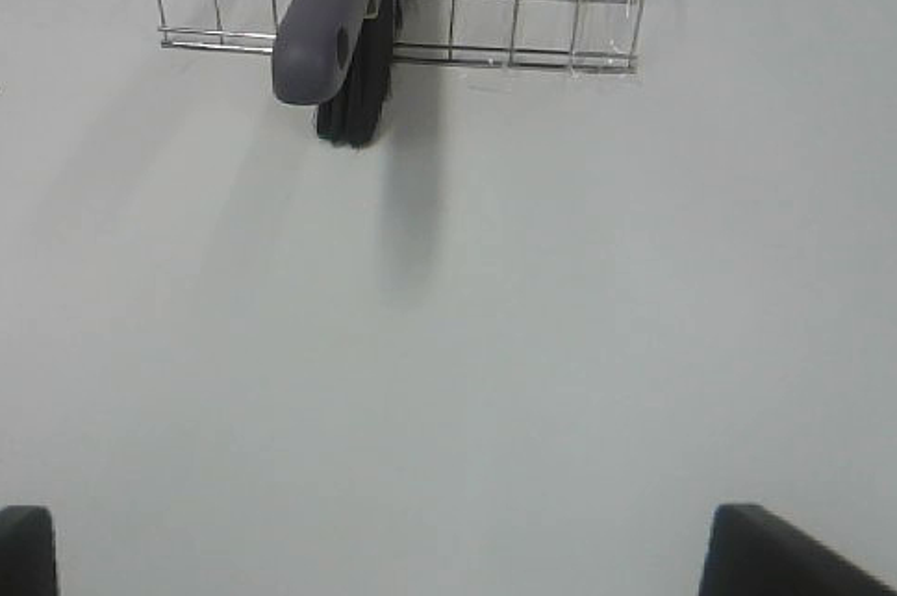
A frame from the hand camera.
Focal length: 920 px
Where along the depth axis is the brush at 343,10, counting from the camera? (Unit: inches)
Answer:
around 14.8 in
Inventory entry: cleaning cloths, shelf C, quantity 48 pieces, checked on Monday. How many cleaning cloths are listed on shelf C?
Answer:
48 pieces
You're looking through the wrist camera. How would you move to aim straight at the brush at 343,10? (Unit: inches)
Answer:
left: 0.3 in, up: 2.3 in
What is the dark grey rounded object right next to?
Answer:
A black, bristly-looking piece
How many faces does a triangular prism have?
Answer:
Five
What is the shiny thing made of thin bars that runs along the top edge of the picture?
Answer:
It is a metal wire rack or basket, only partly in view.
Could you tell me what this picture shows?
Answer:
A wire rack and a dark grey and black brush-like object sit at the top of a plain pale surface, with two dark gripper fingers at the bottom corners.
